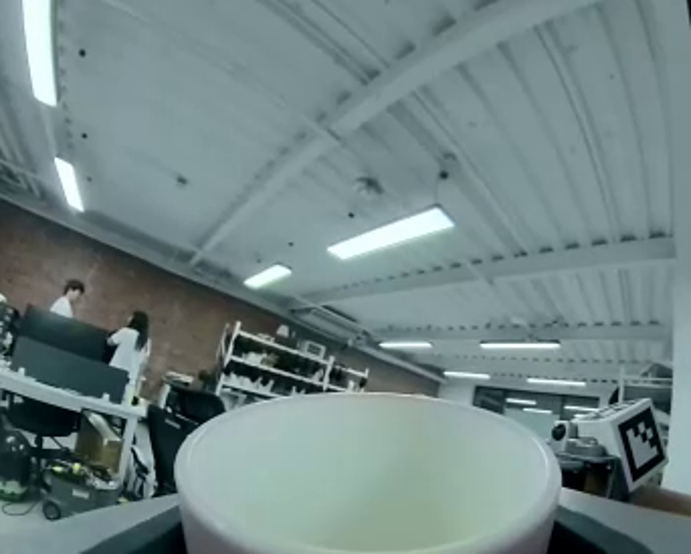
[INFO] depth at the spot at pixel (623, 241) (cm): 202.6
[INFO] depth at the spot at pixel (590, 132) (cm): 141.0
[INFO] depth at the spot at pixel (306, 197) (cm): 287.2
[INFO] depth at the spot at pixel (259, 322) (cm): 550.0
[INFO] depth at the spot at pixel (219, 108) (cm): 204.3
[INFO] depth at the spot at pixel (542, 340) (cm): 364.8
